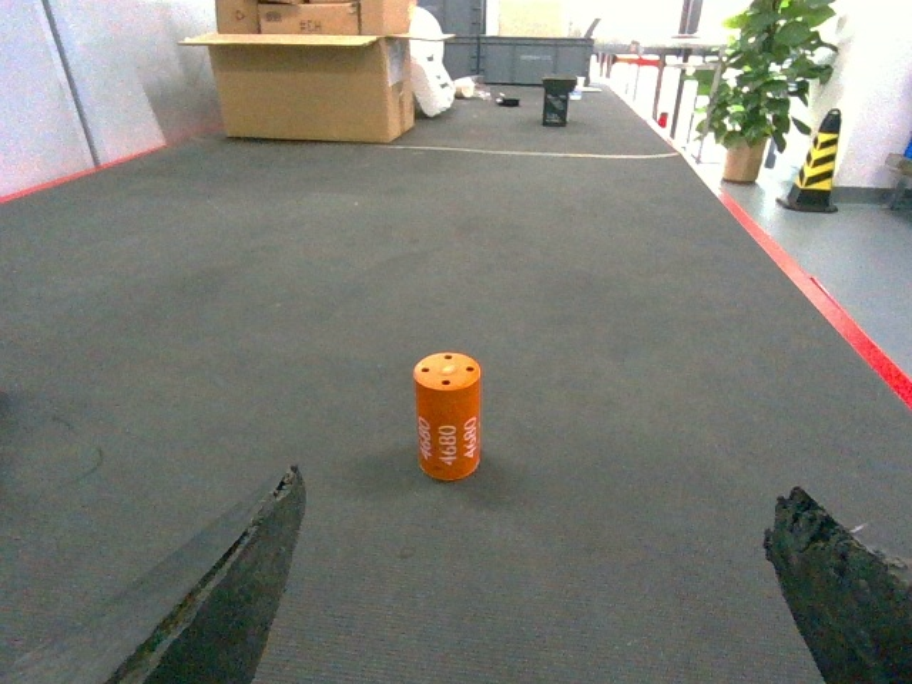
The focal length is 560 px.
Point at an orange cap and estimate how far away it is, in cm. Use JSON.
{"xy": [449, 416], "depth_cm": 37.3}
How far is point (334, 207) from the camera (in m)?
0.98
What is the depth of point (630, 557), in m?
0.35
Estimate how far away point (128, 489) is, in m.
0.40
